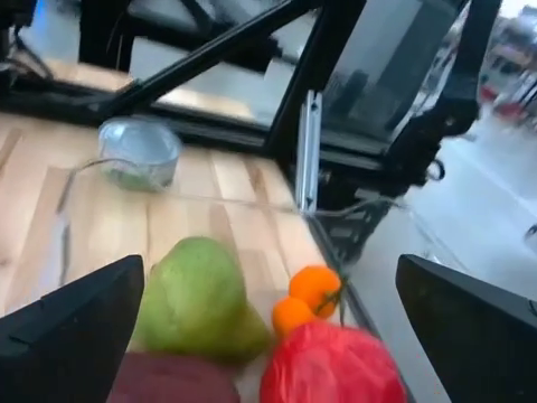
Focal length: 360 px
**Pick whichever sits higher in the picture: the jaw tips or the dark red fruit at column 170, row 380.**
the jaw tips

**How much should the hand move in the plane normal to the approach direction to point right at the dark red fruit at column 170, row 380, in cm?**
4.4 centimetres left / 8.6 centimetres down

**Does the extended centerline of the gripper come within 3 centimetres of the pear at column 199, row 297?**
no

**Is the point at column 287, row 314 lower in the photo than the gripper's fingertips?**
yes

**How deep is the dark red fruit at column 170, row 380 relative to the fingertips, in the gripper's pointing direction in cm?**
4.0 centimetres

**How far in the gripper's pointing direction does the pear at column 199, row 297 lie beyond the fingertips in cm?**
8.5 centimetres

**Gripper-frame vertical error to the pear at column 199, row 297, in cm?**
6.8 centimetres down

